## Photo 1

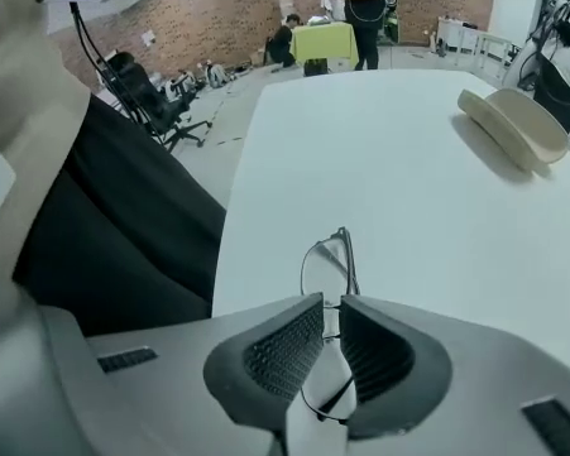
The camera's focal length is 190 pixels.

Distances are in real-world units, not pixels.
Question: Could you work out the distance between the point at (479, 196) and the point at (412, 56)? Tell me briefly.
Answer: Around 4.51 meters.

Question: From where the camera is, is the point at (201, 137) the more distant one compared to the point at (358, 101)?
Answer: yes

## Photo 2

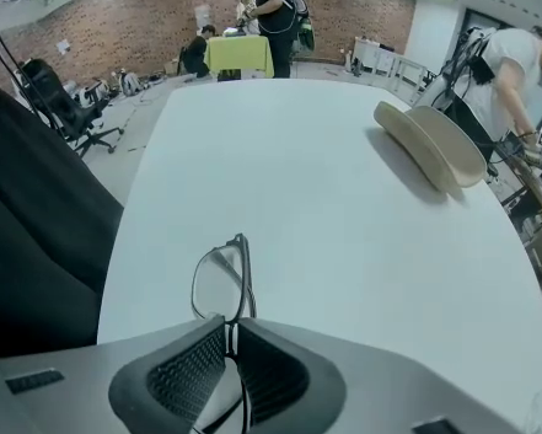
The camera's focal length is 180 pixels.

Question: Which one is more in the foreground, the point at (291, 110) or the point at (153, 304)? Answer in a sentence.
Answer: The point at (153, 304) sits closer.

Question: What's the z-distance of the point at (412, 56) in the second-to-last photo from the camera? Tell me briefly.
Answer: 2.29 meters, roughly.

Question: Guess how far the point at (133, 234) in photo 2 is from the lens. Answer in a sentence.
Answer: I'd say 0.15 meters.

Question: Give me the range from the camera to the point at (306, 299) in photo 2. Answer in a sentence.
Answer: The camera is 0.14 meters from the point at (306, 299) in photo 2.

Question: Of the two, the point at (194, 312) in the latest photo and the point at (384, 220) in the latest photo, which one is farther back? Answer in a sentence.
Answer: That's the point at (384, 220) in the latest photo.

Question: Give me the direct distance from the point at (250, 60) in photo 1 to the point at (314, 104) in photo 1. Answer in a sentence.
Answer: My estimate is 4.77 meters.

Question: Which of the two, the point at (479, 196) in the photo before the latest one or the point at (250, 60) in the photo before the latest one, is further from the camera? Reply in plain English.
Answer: Looks like the point at (250, 60) in the photo before the latest one.

